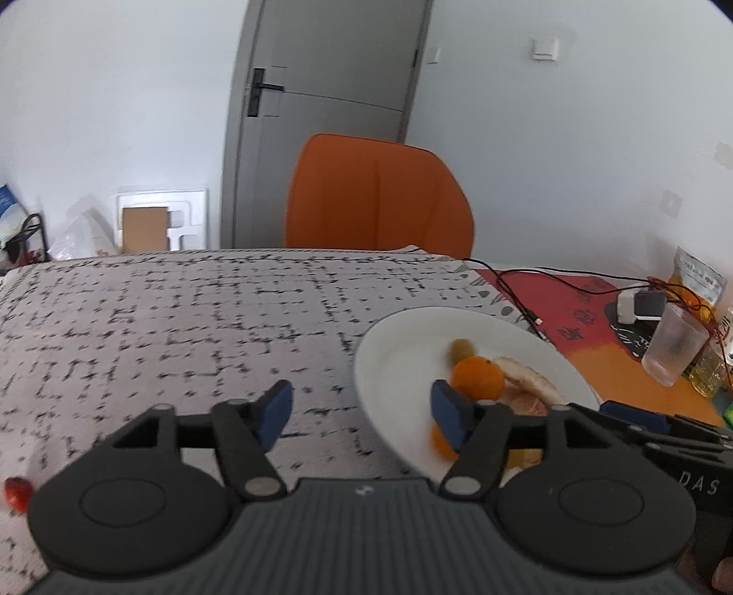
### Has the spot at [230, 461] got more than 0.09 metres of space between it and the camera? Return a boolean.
False

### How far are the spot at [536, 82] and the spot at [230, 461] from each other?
Around 1.214 metres.

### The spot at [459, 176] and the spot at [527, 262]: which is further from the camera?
The spot at [459, 176].

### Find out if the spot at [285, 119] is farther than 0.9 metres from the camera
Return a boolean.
True

